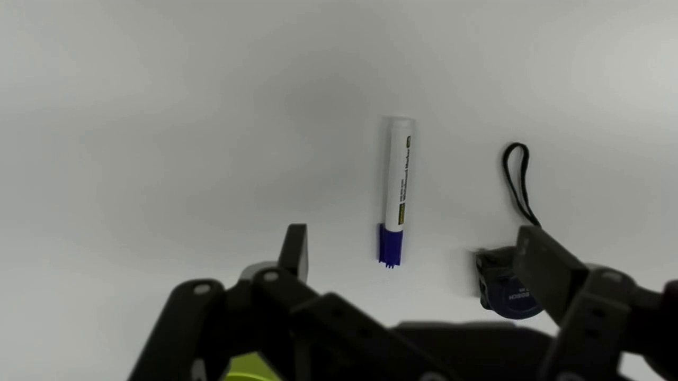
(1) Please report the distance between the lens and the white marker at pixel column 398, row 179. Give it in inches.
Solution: 12.1in
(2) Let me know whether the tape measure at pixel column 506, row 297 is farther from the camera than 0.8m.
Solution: no
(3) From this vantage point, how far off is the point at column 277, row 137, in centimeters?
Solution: 30.1cm
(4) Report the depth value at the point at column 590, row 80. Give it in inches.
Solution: 11.7in
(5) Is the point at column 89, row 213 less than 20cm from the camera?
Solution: no
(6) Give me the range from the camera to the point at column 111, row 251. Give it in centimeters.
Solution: 33.2cm
